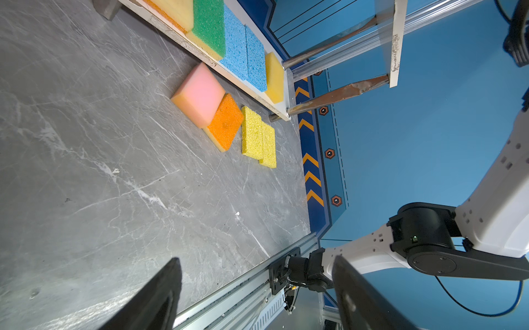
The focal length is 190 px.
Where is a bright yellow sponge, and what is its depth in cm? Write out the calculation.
Pixel: (269, 132)
Edges: (267, 124), (267, 166)
Apparent span = 166 - 124 = 42 px
Real span ~ 12.4 cm
Distance = focal length * real span / apparent span = 190 * 12.4 / 42 = 56.1 cm
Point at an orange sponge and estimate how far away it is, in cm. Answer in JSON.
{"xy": [221, 131], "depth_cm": 38.8}
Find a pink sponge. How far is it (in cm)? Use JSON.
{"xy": [199, 95], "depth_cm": 33.8}
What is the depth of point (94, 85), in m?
0.235
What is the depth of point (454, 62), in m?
0.638
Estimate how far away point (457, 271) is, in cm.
26.7
